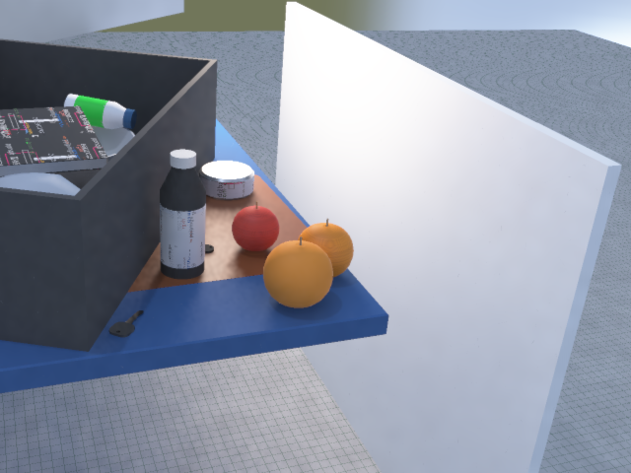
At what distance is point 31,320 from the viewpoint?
77.6 cm

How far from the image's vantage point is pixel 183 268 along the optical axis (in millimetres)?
929

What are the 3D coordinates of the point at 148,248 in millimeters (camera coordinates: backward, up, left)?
(-967, -16, 212)

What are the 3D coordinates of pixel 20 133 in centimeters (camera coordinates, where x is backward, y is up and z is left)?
(-102.1, 13.9, 39.7)

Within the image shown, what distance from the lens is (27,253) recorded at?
74.2 centimetres

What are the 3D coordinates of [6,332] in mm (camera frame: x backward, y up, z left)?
(-786, -99, 320)

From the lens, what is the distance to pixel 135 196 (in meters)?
0.886

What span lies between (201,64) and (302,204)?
0.663 metres

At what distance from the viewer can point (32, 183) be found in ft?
3.103

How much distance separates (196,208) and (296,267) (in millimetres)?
144

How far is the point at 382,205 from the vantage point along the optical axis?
1469 mm

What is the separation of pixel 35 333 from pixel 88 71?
624mm

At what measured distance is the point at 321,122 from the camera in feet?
5.580

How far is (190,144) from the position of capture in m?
1.133

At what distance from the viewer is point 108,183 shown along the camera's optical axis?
2.584 feet
